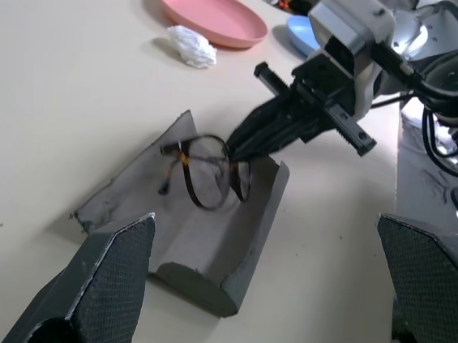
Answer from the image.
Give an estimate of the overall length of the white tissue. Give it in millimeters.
65
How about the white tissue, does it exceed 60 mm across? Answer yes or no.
No.
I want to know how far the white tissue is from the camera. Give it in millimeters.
406
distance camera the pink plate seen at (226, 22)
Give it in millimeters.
556
